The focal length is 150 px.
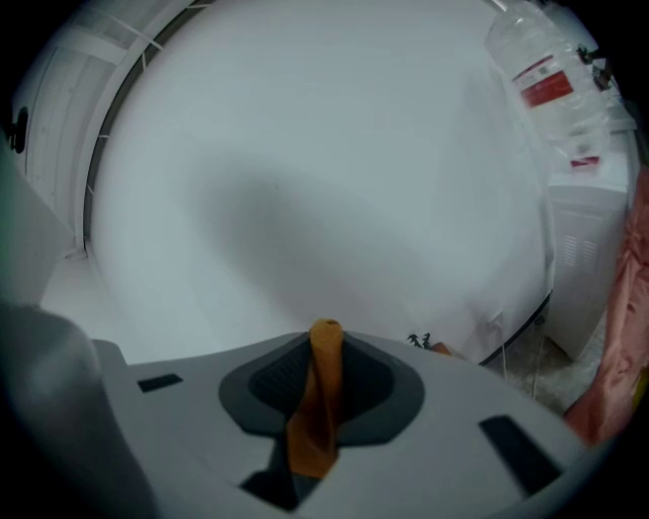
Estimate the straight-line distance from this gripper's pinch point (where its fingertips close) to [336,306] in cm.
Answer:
33.4

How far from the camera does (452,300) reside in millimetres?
396

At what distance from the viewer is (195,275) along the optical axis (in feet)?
1.460

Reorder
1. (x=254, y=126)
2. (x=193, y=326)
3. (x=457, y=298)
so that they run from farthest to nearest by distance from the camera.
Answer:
(x=193, y=326), (x=457, y=298), (x=254, y=126)

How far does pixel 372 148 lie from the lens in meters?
0.305

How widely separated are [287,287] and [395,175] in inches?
15.87

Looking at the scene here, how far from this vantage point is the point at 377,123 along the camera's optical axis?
0.284m

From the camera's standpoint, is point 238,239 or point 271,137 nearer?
point 271,137

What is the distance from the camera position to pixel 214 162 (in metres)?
0.336

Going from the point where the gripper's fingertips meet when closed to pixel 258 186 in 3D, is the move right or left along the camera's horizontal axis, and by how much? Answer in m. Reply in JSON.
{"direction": "left", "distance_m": 0.162}

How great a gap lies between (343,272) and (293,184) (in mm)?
251

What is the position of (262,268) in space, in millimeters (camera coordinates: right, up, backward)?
(-176, -28, -411)

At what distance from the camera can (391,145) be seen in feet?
0.976

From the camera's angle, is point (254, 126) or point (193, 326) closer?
point (254, 126)

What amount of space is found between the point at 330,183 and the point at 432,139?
292 millimetres

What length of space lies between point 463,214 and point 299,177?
442 mm

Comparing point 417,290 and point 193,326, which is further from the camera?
point 193,326

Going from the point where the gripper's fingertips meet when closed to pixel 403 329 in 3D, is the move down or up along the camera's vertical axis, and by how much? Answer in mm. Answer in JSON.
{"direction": "down", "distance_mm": 179}

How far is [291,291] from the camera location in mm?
424

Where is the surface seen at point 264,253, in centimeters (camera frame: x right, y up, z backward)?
(-16.5, 1.1, -39.9)

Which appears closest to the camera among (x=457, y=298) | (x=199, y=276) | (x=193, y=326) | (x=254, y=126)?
(x=254, y=126)

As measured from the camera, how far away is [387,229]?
0.356 metres

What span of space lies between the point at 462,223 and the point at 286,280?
515 mm

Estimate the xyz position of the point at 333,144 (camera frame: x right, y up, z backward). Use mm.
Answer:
(19, 266, -310)

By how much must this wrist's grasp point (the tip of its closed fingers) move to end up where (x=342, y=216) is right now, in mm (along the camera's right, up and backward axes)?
(48, 153, -250)

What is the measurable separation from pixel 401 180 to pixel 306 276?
338 millimetres

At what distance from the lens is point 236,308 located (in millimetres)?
462
